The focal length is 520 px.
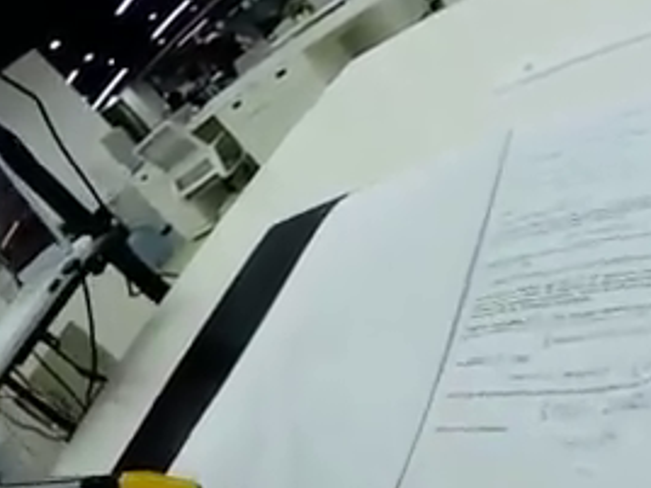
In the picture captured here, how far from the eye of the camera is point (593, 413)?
151mm

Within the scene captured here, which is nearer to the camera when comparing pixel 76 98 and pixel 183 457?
pixel 183 457

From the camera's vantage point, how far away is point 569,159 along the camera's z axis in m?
0.279

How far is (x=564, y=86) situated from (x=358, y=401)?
308 millimetres

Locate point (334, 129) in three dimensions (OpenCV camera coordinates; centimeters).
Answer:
(1.3, -16.4, 72.3)

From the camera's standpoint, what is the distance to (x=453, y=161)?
15.11 inches

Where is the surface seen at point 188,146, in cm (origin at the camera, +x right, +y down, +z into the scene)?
(-88.8, -66.1, 327.7)

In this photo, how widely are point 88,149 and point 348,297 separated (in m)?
4.450

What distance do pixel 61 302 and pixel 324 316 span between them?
1.080 feet

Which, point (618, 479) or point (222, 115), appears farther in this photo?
point (222, 115)

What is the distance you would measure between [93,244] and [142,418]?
0.719 feet

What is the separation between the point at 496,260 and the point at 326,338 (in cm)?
11.3

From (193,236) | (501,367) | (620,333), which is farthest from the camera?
(193,236)

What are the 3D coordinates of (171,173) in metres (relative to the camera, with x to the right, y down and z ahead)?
(-1.048, -0.508, 3.421)

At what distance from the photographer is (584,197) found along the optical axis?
0.244 meters

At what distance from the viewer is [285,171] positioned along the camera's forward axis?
0.721m

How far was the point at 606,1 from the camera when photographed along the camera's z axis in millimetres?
474

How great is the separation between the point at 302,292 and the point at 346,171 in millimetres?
205

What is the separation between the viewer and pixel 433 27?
884 mm

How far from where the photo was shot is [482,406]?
0.186 meters

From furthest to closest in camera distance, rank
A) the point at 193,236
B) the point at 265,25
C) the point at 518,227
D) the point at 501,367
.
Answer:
the point at 265,25, the point at 193,236, the point at 518,227, the point at 501,367

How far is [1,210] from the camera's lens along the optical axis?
21.43 inches

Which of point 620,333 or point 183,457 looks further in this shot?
point 183,457
